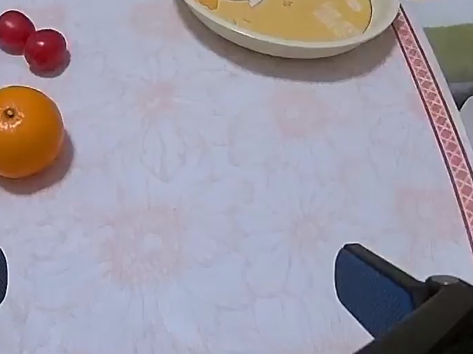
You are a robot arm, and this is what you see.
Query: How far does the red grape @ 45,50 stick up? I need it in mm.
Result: 24
